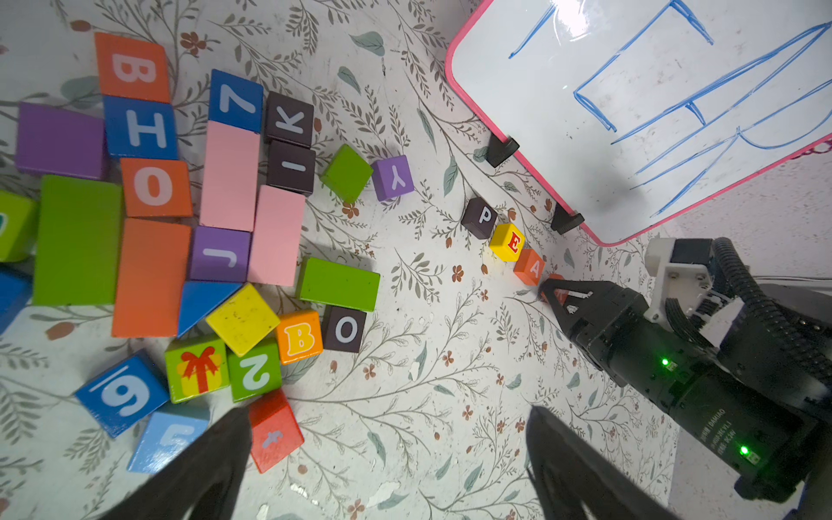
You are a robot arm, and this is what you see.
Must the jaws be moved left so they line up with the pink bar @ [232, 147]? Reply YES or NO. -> YES
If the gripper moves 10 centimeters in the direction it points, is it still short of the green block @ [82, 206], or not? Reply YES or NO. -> NO
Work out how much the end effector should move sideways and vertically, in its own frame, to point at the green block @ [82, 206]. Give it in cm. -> It's 15.7 centimeters left and 4.4 centimeters up in the gripper's frame.
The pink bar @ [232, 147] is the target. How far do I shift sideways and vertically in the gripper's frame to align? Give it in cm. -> To line the gripper up with the pink bar @ [232, 147] in its own frame, it should move 10.2 centimeters left and 6.4 centimeters up.
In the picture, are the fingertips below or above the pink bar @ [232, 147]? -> The fingertips appear below the pink bar @ [232, 147] in the picture.
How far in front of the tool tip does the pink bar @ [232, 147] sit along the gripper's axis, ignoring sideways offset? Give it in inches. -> About 5.1 inches, forward only.
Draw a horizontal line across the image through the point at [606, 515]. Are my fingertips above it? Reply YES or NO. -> YES.
